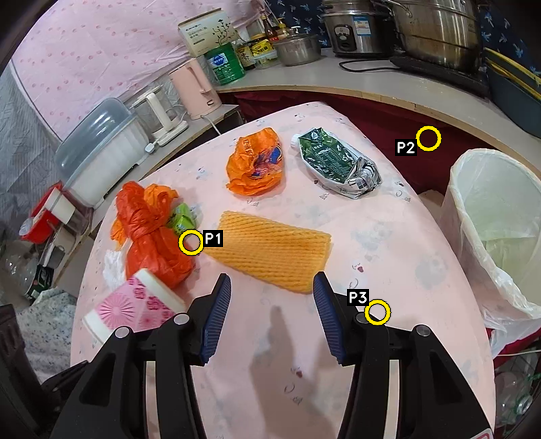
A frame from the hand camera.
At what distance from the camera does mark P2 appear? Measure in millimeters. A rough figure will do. 345 mm
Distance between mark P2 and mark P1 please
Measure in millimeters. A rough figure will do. 520 mm
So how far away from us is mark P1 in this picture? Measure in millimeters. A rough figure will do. 269 mm
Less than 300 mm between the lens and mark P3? Yes
